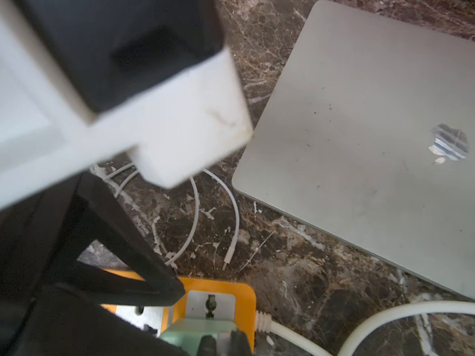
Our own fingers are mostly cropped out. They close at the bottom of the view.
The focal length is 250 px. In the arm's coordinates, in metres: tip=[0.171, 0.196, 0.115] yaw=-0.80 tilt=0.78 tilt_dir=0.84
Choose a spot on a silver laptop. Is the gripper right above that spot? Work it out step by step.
Silver laptop: at (414, 144)
Going straight down, the gripper lands at: (232, 324)
Gap right in the picture ≈ 0.151 m
Gap up in the picture ≈ 0.128 m
Picture right, in the arm's axes = (cos(yaw), sin(yaw)) = (cos(-0.80), sin(-0.80)) = (0.697, -0.717)
Picture up, in the arm's axes = (-sin(yaw), cos(yaw)) = (0.717, 0.697)
Move = gap right × picture right + gap up × picture up = 0.151 × (0.697, -0.717) + 0.128 × (0.717, 0.697) = (0.197, -0.019) m
Target = tip + move = (0.171, 0.196) + (0.197, -0.019) = (0.368, 0.177) m
Length of the move = √(0.197² + (-0.019)²) = 0.198 m
Lined up (within 0.02 m)? 0.198 ≥ 0.02, so no
